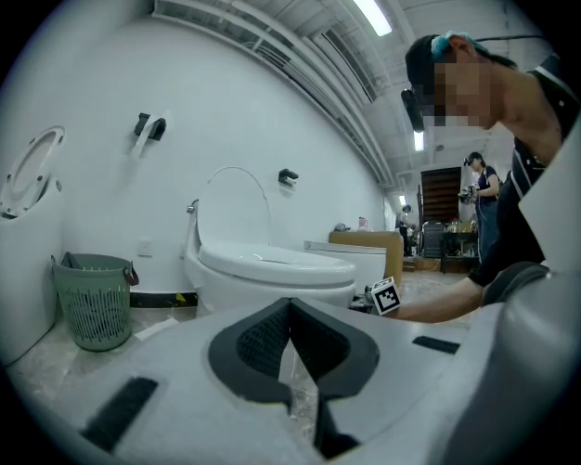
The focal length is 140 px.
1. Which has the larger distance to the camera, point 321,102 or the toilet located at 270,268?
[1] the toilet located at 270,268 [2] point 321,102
2
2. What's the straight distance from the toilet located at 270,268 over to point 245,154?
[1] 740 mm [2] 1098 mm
2
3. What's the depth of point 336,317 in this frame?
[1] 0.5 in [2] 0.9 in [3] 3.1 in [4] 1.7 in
3
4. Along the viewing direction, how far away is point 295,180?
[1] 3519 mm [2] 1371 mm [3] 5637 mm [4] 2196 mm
2
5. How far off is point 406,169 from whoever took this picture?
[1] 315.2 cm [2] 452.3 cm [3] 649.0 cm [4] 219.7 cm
1
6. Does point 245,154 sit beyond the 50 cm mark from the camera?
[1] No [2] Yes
2
